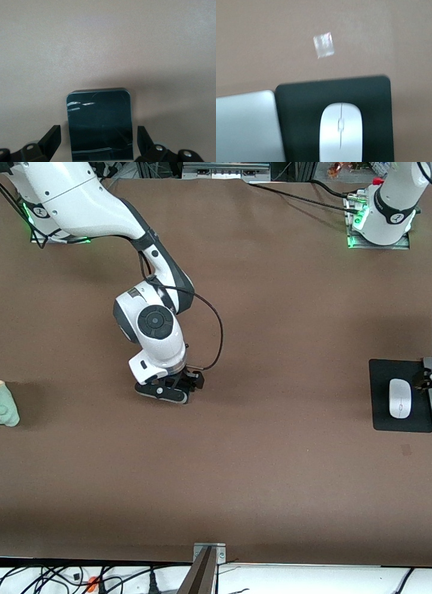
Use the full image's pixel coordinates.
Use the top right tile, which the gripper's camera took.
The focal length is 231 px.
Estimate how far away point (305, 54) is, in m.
0.323
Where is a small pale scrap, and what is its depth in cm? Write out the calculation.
Pixel: (322, 45)
Endpoints: (321, 34), (326, 56)
Apparent size = √((326 - 321)² + (56 - 34)²) = 23 px
Real size ≈ 3.1 cm
Distance from the camera = focal length × real size / apparent size = 231 × 3.1 / 23 = 31.1 cm
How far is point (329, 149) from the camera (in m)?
0.319
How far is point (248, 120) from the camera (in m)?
0.340
